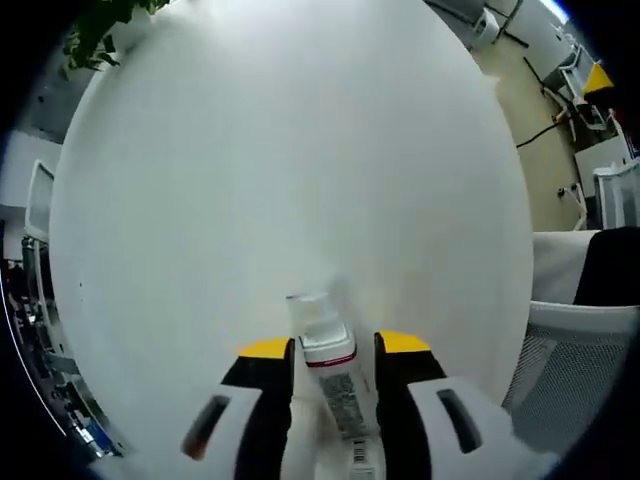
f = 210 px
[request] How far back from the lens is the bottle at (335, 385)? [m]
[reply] 0.092m
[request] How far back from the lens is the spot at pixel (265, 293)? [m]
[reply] 0.129m
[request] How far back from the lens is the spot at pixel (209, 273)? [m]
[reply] 0.133m
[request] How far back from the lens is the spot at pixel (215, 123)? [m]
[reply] 0.135m
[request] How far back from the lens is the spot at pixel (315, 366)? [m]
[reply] 0.094m
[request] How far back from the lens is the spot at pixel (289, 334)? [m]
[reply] 0.128m
